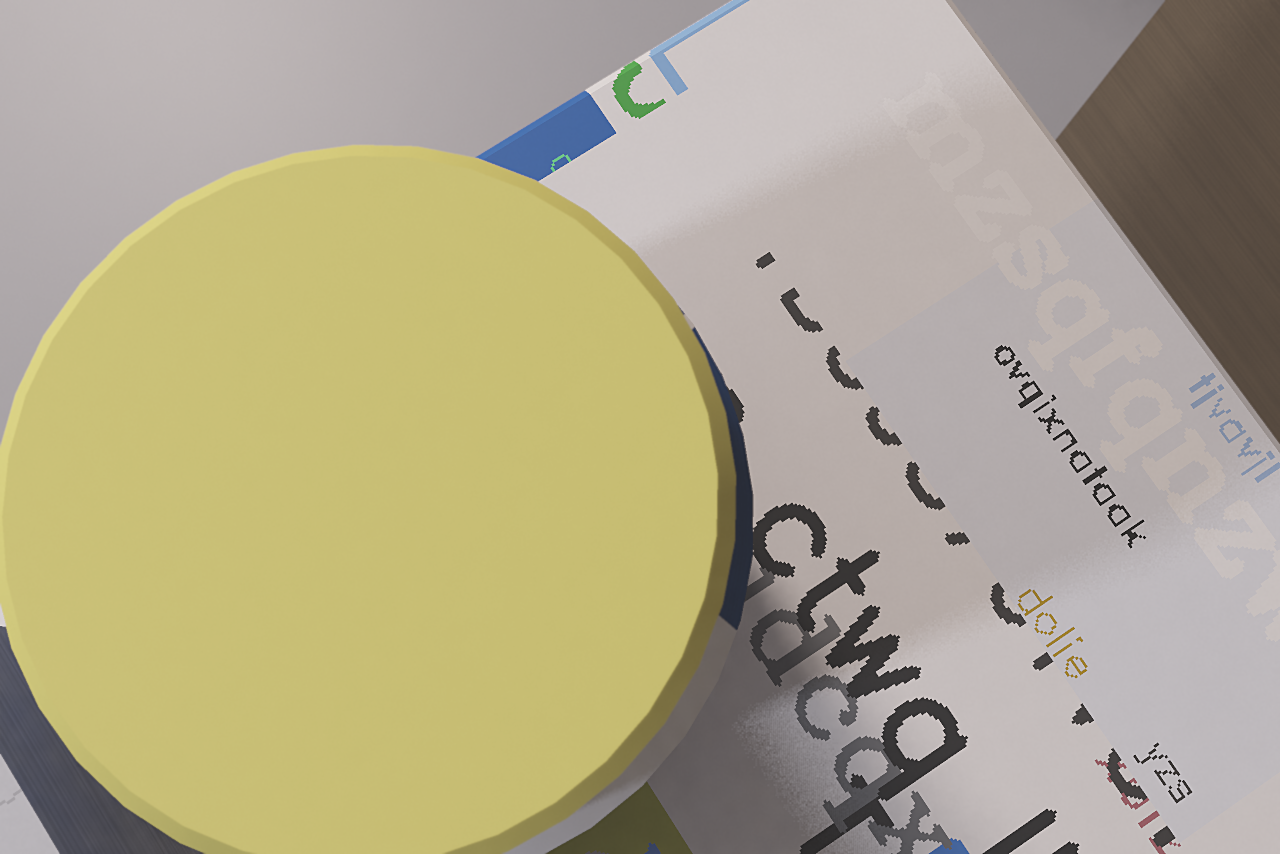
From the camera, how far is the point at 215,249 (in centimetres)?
14.6

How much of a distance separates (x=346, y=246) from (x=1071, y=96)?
0.93m

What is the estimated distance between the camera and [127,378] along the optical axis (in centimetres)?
14.4

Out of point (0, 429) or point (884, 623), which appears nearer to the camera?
point (884, 623)

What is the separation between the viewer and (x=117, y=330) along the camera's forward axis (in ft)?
0.48

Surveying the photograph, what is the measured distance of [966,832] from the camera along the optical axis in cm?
24.6

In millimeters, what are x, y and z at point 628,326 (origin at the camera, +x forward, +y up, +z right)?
(145, 10, -1)

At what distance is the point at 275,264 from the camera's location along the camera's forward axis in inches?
5.76

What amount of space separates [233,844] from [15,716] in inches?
2.57

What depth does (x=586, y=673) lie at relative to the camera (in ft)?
0.46

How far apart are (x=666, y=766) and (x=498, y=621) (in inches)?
4.58

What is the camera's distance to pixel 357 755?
0.452 ft

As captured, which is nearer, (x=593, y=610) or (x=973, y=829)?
(x=593, y=610)

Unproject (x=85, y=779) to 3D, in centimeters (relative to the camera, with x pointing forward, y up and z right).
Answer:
(19.3, -4.8, -7.6)

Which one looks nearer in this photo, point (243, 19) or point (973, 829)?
point (973, 829)

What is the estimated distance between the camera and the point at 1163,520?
255 mm

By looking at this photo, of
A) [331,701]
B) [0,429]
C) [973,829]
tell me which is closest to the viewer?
[331,701]

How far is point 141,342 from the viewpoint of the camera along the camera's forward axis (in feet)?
0.47

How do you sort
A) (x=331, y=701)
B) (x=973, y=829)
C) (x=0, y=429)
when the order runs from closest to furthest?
1. (x=331, y=701)
2. (x=973, y=829)
3. (x=0, y=429)

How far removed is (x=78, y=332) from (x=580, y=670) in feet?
0.20

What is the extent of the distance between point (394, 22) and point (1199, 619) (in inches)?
33.51

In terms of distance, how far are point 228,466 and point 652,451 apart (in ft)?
0.14

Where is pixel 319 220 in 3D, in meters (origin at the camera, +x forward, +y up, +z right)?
(0.147, 0.022, -0.033)
